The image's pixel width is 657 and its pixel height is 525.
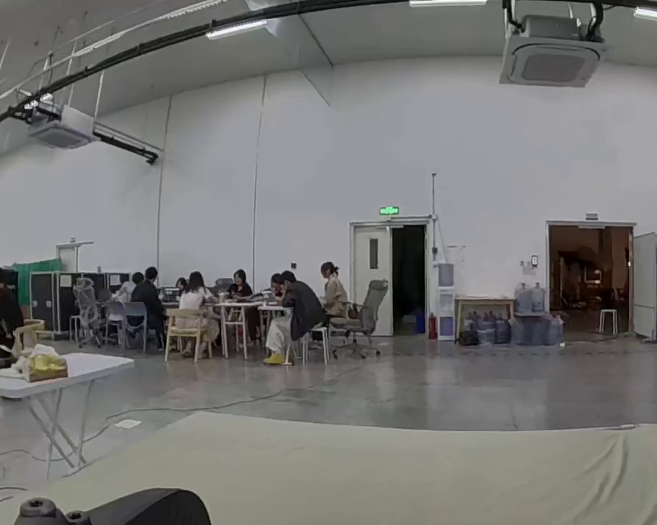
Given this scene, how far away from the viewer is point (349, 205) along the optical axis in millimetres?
7768

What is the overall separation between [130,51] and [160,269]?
5.405m

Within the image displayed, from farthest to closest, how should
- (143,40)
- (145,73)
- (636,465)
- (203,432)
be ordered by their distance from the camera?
(145,73) → (143,40) → (203,432) → (636,465)

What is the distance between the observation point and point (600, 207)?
628.9 centimetres

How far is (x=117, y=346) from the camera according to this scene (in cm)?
669.8

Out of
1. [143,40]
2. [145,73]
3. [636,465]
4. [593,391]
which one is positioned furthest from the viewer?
[145,73]

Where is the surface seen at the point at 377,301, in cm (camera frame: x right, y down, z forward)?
(68.3, 54.9, 587.5)

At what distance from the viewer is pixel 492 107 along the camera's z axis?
7027 mm

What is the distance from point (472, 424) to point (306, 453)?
1974mm

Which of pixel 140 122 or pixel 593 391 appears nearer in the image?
pixel 593 391

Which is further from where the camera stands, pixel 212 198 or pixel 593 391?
pixel 212 198

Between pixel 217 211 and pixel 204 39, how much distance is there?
3419 mm

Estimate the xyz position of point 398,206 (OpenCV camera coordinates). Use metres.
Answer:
(1.245, -1.019, 7.473)

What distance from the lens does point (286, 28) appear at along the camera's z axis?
6.109 m

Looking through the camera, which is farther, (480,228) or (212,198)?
(212,198)

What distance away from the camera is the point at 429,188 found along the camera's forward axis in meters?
7.316

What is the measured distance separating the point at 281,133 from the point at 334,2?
185.39 inches

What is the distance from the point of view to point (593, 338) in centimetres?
604.3

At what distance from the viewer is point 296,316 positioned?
5203 millimetres

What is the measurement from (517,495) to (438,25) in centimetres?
731.7

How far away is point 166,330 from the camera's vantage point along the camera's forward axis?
611.2cm

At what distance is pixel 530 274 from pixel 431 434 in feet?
20.104

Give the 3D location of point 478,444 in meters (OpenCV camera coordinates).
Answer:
(0.481, 0.619, 1.253)
